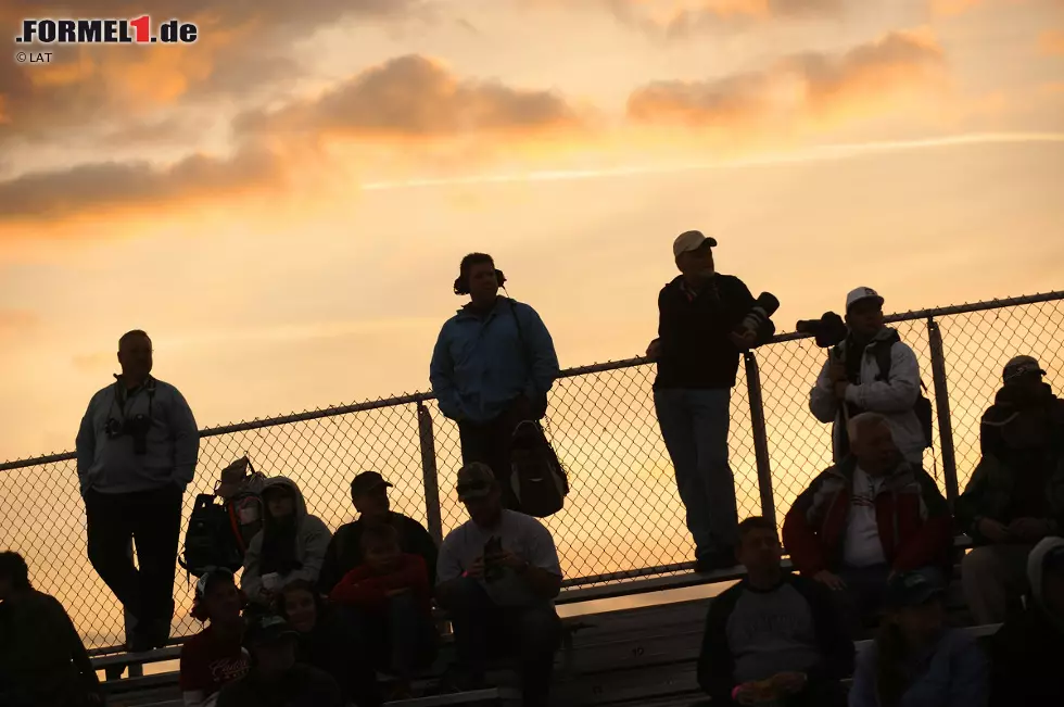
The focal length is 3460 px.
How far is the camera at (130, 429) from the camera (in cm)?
2100.0
